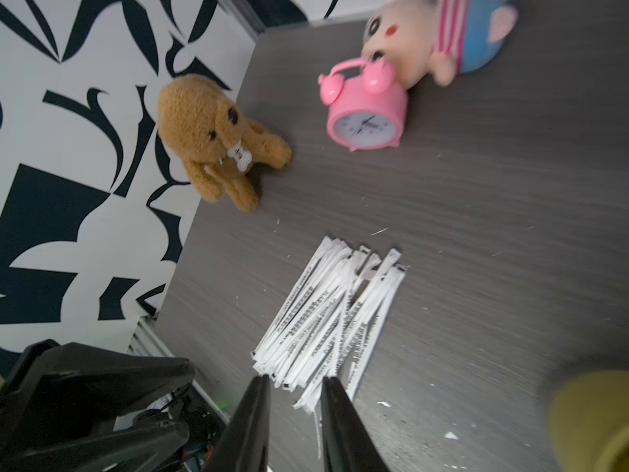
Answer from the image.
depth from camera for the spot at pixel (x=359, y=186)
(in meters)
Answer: 0.421 meters
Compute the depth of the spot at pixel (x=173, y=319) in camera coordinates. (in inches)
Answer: 22.8 inches
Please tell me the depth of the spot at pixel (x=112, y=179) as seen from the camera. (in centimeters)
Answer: 50.3 centimeters
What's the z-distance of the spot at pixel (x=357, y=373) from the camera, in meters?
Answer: 0.364 meters
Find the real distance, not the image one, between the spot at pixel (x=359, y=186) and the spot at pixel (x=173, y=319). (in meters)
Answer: 0.488 meters
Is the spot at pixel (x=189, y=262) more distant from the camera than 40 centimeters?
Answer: Yep
